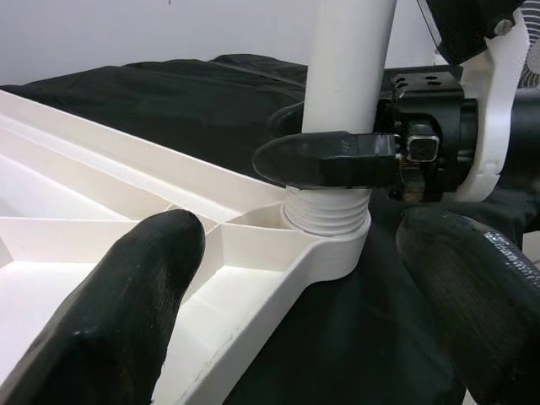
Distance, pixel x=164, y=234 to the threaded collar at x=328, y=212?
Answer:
~111 millimetres
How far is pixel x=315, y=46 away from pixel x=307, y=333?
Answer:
~140 millimetres
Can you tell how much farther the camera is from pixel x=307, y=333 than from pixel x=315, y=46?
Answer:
~28 millimetres
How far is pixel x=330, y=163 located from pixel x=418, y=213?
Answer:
~60 millimetres
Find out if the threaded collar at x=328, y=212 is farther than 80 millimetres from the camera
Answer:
yep
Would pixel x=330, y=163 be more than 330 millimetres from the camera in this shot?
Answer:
nope
